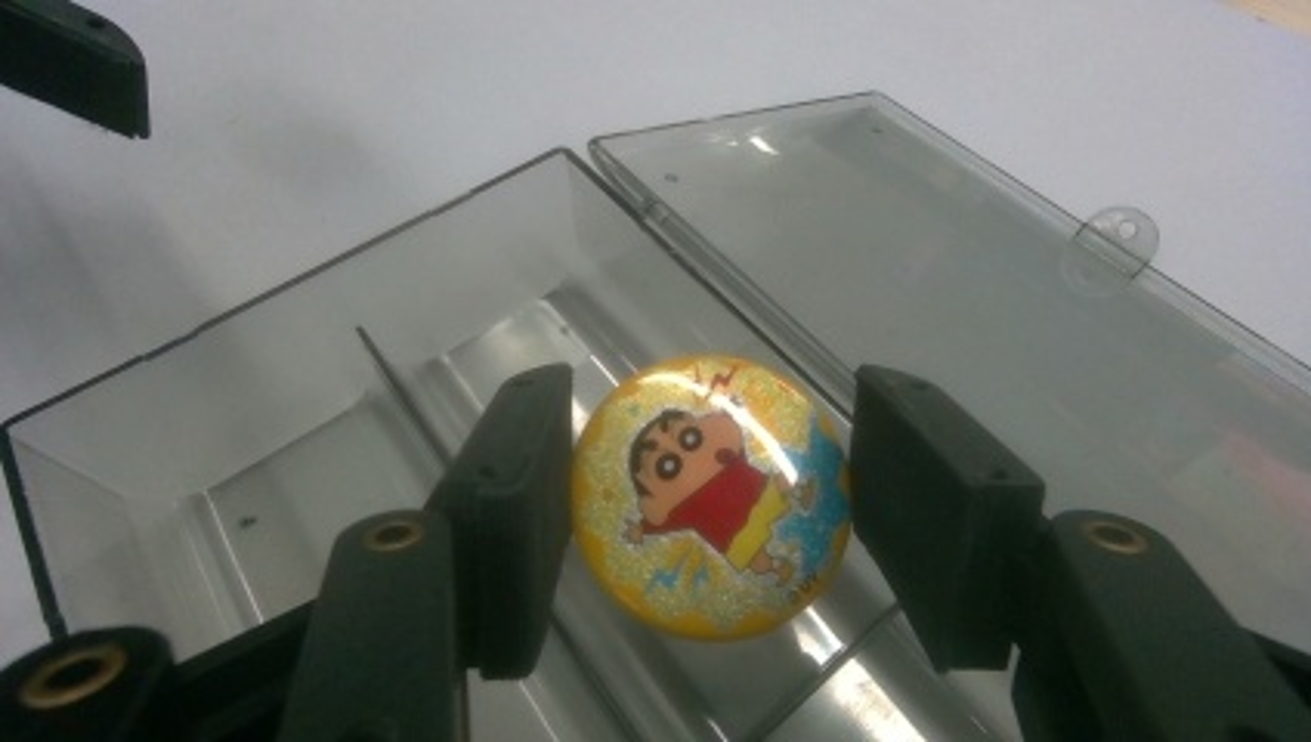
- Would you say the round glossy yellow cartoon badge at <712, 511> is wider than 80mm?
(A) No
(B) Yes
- (A) No
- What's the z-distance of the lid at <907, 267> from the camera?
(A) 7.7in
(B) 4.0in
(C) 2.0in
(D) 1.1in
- (A) 7.7in
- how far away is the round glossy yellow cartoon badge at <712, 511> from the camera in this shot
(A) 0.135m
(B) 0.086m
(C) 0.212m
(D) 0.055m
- (B) 0.086m
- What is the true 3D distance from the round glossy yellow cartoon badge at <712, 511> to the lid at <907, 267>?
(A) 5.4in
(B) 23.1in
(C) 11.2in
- (A) 5.4in
